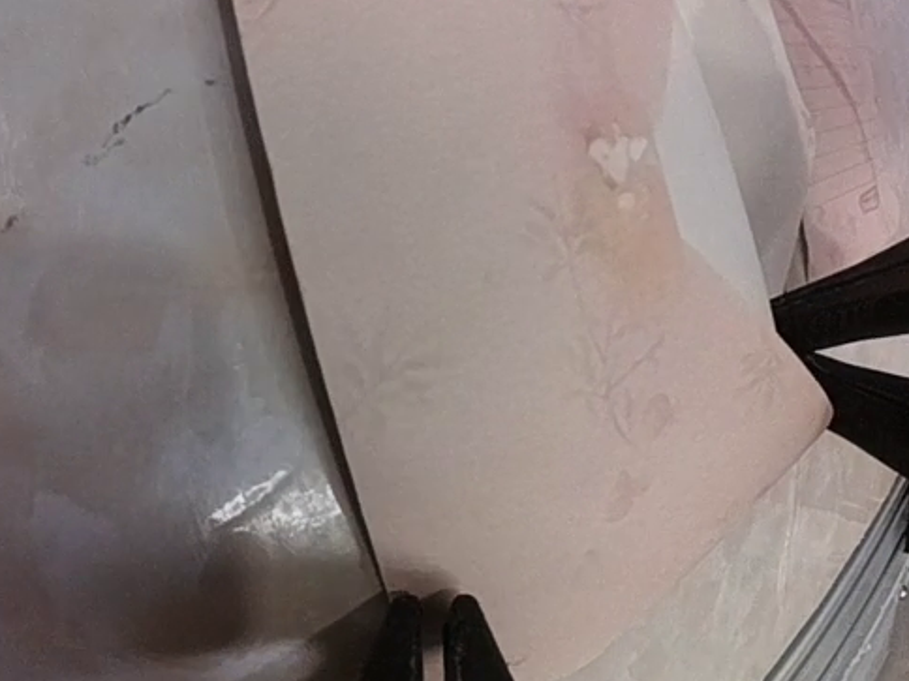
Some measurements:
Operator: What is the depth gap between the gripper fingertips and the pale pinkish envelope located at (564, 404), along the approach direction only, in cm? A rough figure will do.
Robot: I'd say 4cm.
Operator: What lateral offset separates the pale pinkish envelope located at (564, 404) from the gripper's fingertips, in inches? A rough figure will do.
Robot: It's 1in right.
